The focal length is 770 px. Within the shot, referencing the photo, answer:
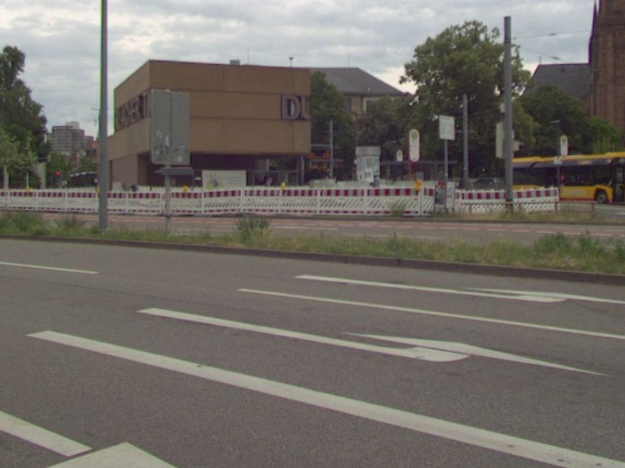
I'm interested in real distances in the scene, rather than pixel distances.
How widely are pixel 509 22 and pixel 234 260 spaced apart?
18.2 metres

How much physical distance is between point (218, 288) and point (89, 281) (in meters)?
2.26

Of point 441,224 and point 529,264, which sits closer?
point 529,264

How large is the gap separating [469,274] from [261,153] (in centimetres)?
3186

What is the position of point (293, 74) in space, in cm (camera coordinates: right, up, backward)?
(-104, 865, -4256)

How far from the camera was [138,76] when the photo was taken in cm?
4229

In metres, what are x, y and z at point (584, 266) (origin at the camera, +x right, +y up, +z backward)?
(3.69, -0.41, -10.64)

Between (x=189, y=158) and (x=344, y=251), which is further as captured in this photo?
(x=189, y=158)

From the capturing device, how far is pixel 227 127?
1622 inches

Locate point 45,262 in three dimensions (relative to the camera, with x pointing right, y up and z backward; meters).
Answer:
(-4.76, -0.49, -13.79)

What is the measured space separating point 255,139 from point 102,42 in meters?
23.5

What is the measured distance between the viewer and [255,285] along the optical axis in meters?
10.4

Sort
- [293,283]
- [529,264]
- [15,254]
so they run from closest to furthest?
[293,283] < [529,264] < [15,254]

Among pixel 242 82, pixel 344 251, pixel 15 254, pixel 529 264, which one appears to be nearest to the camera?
pixel 529 264

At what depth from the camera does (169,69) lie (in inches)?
1569

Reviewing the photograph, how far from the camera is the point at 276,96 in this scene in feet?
138

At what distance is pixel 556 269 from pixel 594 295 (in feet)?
5.55

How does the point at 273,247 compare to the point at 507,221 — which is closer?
the point at 273,247

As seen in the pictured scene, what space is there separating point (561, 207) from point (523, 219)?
206 centimetres

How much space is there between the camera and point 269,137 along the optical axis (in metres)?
42.2

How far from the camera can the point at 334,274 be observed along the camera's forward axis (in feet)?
36.6

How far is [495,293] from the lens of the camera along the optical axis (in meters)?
9.29

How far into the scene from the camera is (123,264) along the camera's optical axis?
13.2 meters
